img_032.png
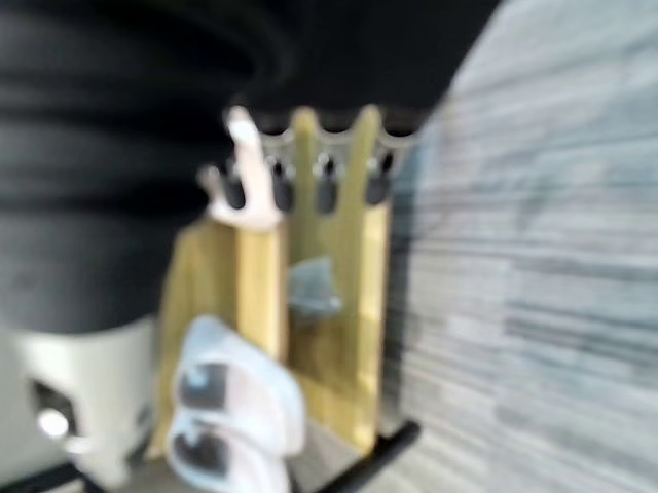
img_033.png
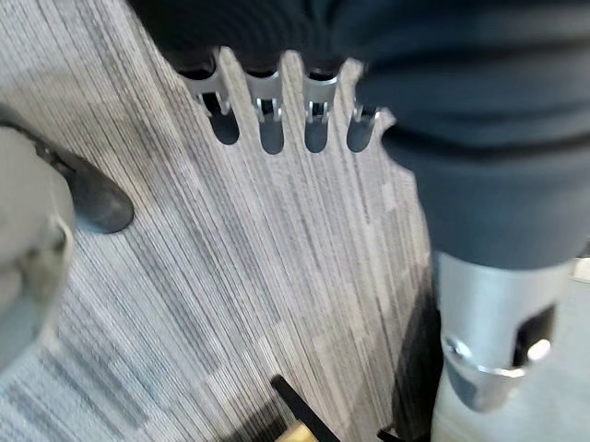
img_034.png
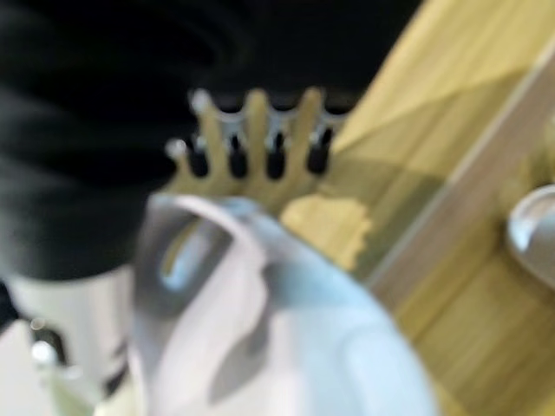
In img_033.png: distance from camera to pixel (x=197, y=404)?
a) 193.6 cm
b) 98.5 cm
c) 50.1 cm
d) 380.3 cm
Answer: c) 50.1 cm
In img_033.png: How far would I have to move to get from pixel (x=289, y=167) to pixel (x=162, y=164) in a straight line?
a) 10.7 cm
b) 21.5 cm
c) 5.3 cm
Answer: b) 21.5 cm
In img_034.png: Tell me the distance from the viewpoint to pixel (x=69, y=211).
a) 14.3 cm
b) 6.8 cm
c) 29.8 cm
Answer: b) 6.8 cm
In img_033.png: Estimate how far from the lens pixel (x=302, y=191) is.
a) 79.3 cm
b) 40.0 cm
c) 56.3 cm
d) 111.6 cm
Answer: c) 56.3 cm
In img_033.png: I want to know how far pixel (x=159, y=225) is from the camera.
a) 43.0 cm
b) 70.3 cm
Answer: a) 43.0 cm
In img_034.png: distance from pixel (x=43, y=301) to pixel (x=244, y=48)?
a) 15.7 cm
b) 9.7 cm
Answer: b) 9.7 cm
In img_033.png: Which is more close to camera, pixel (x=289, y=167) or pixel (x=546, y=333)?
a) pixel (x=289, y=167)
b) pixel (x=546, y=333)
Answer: b) pixel (x=546, y=333)
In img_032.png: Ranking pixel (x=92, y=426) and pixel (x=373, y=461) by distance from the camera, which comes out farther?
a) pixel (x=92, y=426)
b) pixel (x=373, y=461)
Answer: b) pixel (x=373, y=461)
